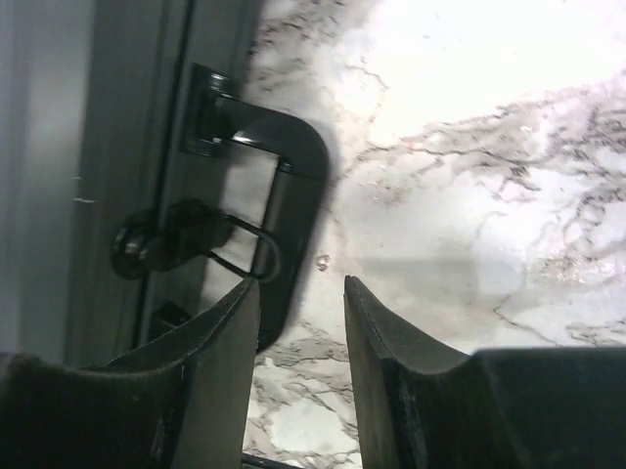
Prompt: Which one's nearer, pixel [197, 128] or pixel [298, 232]?
Response: pixel [197, 128]

Prompt: In this image, which is closer: pixel [218, 161] or pixel [486, 104]?
Response: pixel [486, 104]

Prompt: Pixel [482, 305]: more than 10 centimeters from the lens or not? (yes/no)
Response: yes

Prompt: how far away is pixel [338, 263] from the camera in this shot
Response: 20.7 centimeters

Prompt: In this picture, how far from the camera is pixel [283, 384]?
Response: 23.7 centimeters

Prompt: What's the straight distance from pixel [482, 305] over to pixel [486, 104]?
Response: 9.4 centimeters

